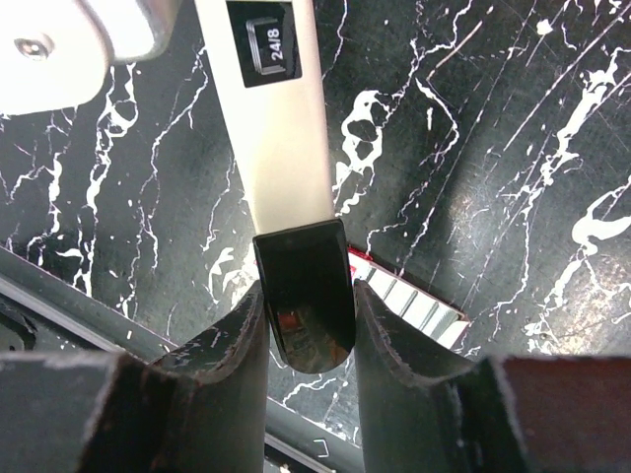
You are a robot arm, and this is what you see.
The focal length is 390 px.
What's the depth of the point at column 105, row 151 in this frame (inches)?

10.1 in

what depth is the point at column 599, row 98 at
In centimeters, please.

18.1 cm

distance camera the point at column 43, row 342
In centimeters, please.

30.1 cm

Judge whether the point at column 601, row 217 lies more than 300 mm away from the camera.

no

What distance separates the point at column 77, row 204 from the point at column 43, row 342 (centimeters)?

11.9 cm

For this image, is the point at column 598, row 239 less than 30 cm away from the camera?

yes

